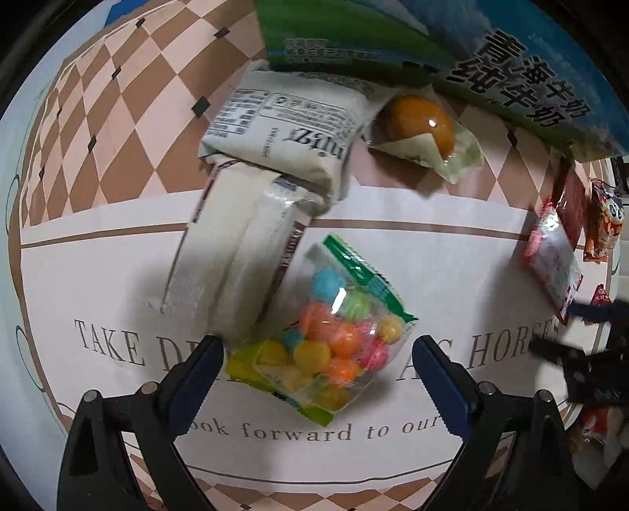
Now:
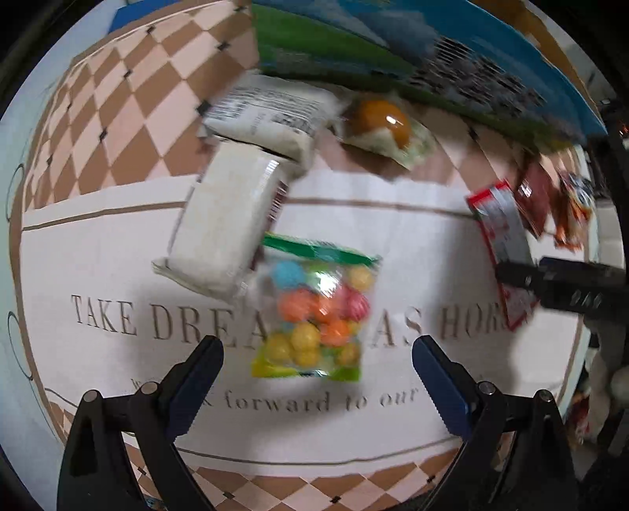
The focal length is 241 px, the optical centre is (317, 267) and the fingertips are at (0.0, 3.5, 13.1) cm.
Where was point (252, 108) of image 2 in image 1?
[261, 121]
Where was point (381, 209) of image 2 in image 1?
[414, 230]
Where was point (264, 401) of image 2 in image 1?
[283, 432]
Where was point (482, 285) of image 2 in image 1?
[515, 309]
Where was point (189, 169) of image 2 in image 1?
[188, 185]
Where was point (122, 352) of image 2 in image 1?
[131, 380]
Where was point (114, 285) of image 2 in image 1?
[116, 313]
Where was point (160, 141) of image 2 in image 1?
[153, 150]
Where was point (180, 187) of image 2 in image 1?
[178, 206]
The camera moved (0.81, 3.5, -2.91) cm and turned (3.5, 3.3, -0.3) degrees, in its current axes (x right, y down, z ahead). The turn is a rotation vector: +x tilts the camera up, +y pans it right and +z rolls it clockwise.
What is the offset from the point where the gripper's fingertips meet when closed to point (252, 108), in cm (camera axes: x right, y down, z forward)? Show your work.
Same point in image 1: (261, 121)
Lens distortion: too large to triangulate
Depth ~ 16.4 cm
Right of the camera ~ -5.4 cm
Down from the camera ~ -13.3 cm
From the fingertips = (right, down, depth) - fingertips = (-5.4, -13.3, 16.4) - (0.0, 3.5, 13.1) = (-5.4, -16.8, 3.3) cm
If I closed now, would that point be between the fingertips? no
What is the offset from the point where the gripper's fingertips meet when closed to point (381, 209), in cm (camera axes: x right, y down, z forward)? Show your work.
Same point in image 1: (414, 230)
Lens distortion: small
Corrected for the turn = (414, 230) rotated by (-3.5, -3.3, 0.3) degrees = (398, 246)
Shift in y = 246 - 209 = 37 px
Pixels from centre = 246 - 267 = -21 px
Depth = (focal length * move down - pixels from centre * move ahead) / shift = (241 * 3.5 - (-21) * (-2.91)) / 37 = (843.5 - 61.11) / 37 = 782.39 / 37 = 21.1 cm
Right of the camera ~ 5.9 cm
Down from the camera ~ -5.3 cm
From the fingertips = (right, down, depth) - fingertips = (5.9, -5.3, 21.1) - (0.0, 3.5, 13.1) = (5.9, -8.8, 8.0) cm
If I closed now, would that point be between the fingertips? no
